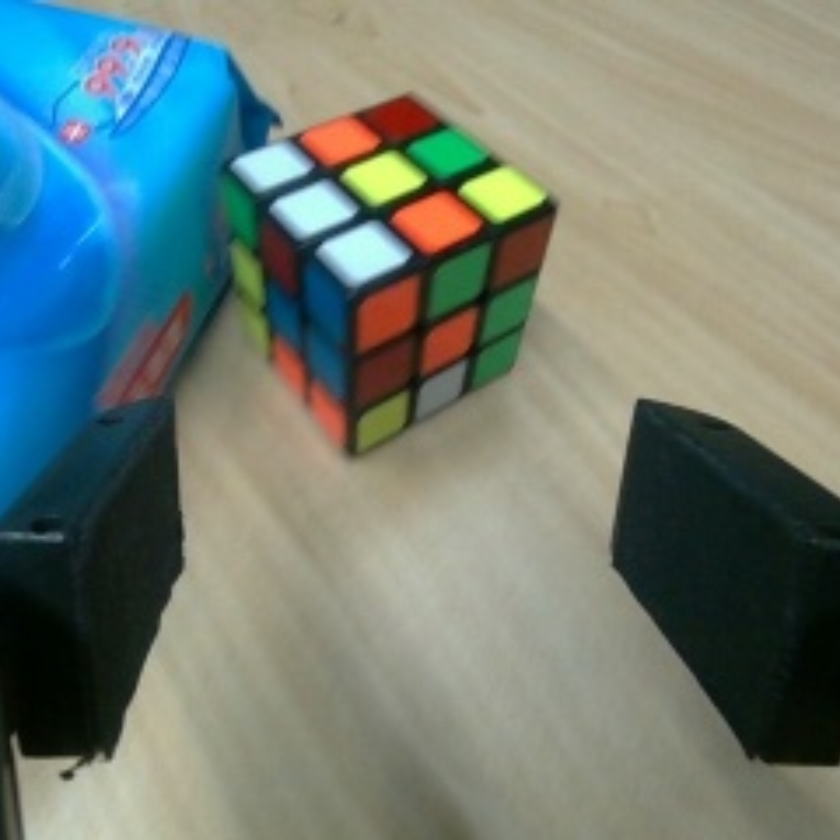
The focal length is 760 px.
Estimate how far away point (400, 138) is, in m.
0.184
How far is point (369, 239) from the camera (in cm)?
16.2
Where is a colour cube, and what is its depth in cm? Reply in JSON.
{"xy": [390, 225], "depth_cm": 16.4}
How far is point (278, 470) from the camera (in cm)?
19.2
